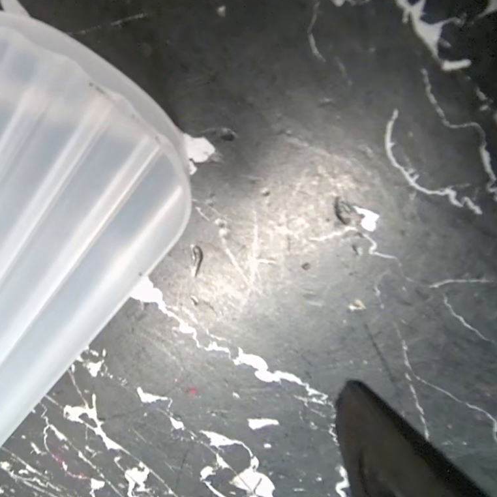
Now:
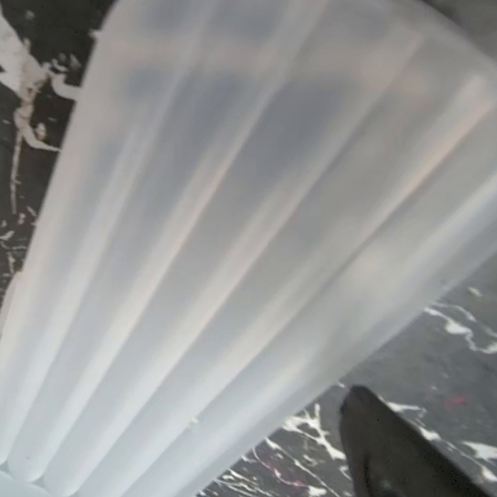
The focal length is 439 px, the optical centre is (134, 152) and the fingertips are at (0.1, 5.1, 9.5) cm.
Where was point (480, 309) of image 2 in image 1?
[199, 313]
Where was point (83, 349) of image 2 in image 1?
out of view
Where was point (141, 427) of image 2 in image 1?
out of view
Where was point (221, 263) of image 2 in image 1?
out of view
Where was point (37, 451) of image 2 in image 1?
out of view
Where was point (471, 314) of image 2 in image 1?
[194, 317]
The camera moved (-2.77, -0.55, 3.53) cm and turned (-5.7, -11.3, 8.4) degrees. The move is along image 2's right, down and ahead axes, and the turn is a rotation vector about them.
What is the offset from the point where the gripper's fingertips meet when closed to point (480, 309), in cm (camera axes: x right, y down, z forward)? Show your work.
Same point in image 1: (199, 313)
Lens distortion: small
With the camera's turn undone = (199, 313) rotated by (5.7, 11.3, -8.4) degrees = (308, 255)
Parallax in x = 308 - 480 = -172 px
Pixels from centre = 308 - 134 = 174 px
Depth = (focal length × move right - pixels from centre × move ahead) / parallax = (439 × (-2.77) - 174 × 3.53) / (-172) = (-1216.03 - 614.22) / (-172) = -1830.25 / (-172) = 10.6 cm
Right of the camera ≈ 8.4 cm
Down from the camera ≈ 3.5 cm
From the fingertips = (right, down, depth) - fingertips = (8.4, 3.5, 10.6) - (0.1, 5.1, 9.5) = (8.3, -1.6, 1.1) cm
Between the fingers? no
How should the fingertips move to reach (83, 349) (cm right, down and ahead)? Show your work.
Same point in image 1: out of view, so can't triangulate
Depth ≈ 12.3 cm
Right of the camera ≈ -1.4 cm
Down from the camera ≈ 5.1 cm
From the fingertips = (right, down, depth) - fingertips = (-1.4, 5.1, 12.3) - (0.1, 5.1, 9.5) = (-1.5, 0.0, 2.8) cm
Between the fingers? no
